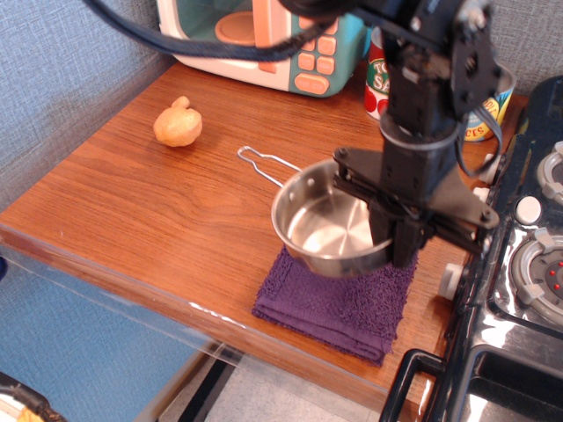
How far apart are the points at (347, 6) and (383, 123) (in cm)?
11.9
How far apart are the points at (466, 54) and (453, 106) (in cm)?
2.8
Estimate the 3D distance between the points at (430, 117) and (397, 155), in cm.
3.7
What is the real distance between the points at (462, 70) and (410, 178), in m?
0.07
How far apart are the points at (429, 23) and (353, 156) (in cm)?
13.4
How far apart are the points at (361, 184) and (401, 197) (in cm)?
4.0
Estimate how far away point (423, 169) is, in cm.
28.0
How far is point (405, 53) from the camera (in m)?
0.26
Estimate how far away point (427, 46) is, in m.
0.21
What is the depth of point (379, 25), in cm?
19.3
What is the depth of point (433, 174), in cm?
28.7
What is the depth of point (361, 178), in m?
0.34
